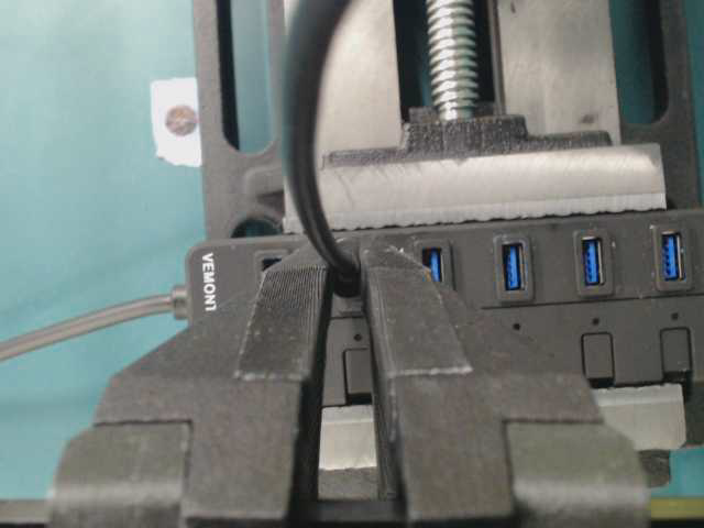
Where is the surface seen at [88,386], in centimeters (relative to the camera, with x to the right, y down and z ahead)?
(-8.9, 3.9, 24.4)

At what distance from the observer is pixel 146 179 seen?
24.4cm

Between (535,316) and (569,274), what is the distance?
0.014 meters

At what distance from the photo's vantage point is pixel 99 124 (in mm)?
244

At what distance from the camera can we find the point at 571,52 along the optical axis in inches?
8.40

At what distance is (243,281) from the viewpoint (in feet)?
0.610

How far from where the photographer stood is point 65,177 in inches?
9.62

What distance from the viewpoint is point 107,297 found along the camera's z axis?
244 mm

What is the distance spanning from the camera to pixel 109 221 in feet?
0.801

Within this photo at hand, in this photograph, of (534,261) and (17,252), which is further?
(17,252)

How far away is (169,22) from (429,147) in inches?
4.33

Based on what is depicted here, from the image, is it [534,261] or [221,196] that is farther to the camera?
[221,196]

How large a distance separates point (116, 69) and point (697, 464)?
23.8cm

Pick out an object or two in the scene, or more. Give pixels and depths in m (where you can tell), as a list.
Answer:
- hub (616, 319): 0.186 m
- loose cable (303, 132)
- plug (349, 282)

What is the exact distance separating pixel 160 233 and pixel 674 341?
0.163 meters

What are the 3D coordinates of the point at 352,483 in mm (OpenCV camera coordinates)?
(1, 58, 196)

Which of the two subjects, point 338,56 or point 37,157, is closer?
point 338,56

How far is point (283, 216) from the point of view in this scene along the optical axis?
0.744 feet
